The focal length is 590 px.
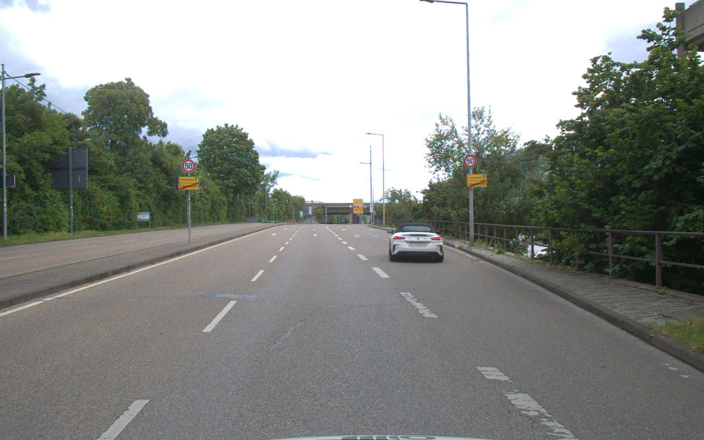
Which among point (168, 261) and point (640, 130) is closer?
point (640, 130)

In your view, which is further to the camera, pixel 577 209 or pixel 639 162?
pixel 577 209

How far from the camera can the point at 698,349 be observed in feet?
21.1

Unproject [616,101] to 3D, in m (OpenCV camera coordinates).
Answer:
(5.83, -2.47, 13.37)

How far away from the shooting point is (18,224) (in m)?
31.3

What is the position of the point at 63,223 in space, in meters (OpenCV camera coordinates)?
(-17.25, 0.37, 34.67)

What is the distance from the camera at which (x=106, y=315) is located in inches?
352

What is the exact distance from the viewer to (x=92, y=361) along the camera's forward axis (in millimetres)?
6082

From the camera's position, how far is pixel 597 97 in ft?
48.9

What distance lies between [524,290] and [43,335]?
9.24m

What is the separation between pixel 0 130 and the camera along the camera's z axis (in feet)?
107

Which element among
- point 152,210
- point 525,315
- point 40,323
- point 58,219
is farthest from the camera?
point 152,210

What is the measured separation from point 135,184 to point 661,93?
45689 millimetres

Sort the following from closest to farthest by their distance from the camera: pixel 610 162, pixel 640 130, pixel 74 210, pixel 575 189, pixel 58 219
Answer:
1. pixel 640 130
2. pixel 610 162
3. pixel 575 189
4. pixel 58 219
5. pixel 74 210

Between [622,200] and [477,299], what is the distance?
4226mm

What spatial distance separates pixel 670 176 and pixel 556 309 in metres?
4.84

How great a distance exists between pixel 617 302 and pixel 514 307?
65.0 inches

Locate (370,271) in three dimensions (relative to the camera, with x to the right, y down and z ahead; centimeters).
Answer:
(36, 147, 1666)

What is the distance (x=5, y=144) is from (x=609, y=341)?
110ft

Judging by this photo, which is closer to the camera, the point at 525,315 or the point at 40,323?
the point at 40,323

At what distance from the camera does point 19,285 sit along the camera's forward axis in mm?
11244

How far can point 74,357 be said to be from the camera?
629 cm

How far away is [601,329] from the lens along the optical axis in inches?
327
